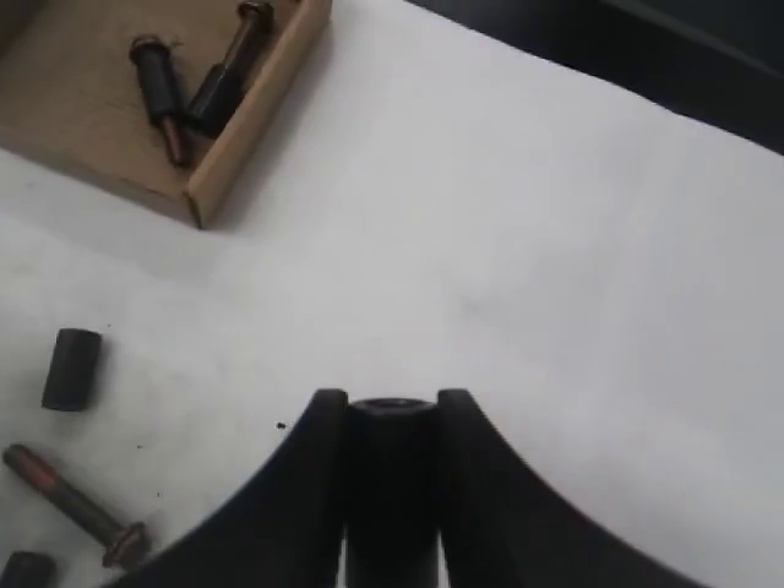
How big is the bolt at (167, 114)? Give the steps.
True size ≈ 7.0 cm
Opposite edges: (144, 36), (184, 167)
Apparent size = √((184 − 144)² + (167 − 36)²) = 137 px
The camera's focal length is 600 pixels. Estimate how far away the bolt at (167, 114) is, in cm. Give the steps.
Depth = focal length × true size ÷ apparent size = 600 × 7.0 ÷ 137 = 30.7 cm
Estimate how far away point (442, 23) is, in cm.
35.3
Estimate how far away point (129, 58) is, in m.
0.308
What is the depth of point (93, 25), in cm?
33.0
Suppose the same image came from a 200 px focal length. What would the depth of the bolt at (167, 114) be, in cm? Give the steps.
Depth = focal length × true size ÷ apparent size = 200 × 7.0 ÷ 137 = 10.2 cm
